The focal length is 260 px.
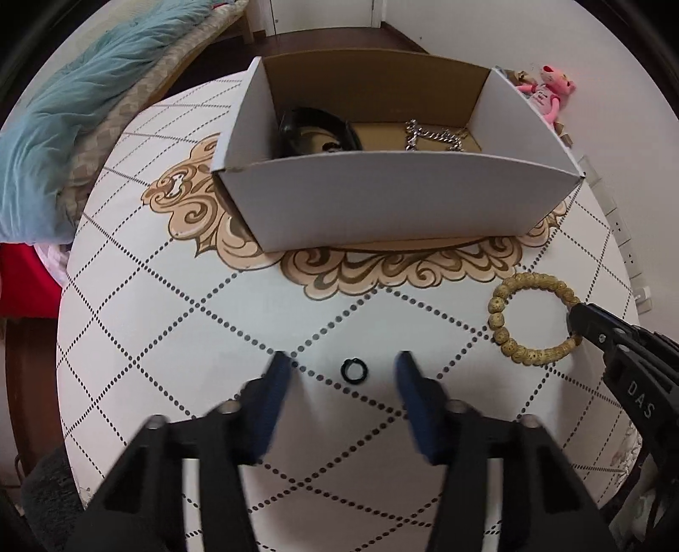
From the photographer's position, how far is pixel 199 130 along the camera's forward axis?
19.1 centimetres

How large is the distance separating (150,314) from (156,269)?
3.1cm

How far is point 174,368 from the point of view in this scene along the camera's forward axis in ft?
0.407

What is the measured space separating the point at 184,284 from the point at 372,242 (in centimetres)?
11.7

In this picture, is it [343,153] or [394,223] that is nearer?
[343,153]

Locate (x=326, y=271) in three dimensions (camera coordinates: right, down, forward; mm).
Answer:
(-8, -9, 143)

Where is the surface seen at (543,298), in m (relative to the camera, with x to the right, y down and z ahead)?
(0.136, 0.007, 0.137)

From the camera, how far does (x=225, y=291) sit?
139 mm

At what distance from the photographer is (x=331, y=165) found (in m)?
0.085

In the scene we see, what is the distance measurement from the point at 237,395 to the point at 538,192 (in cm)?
19.3

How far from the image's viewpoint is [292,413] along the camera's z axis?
0.118 meters

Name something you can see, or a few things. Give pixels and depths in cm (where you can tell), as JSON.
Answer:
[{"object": "open white cardboard box", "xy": [382, 191], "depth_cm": 10.1}, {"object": "teal blanket", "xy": [64, 128]}, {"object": "white patterned table", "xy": [170, 323], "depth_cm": 13.3}, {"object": "black bangle", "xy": [318, 123]}, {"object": "silver chain", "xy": [433, 136]}, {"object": "small black ring", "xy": [354, 370]}]

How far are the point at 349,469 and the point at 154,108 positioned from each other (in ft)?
1.458

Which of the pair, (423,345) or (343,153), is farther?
(423,345)

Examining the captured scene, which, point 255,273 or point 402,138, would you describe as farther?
point 402,138

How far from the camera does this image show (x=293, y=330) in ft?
0.434

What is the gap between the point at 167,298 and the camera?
0.138 meters

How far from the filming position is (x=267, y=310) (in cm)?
13.6
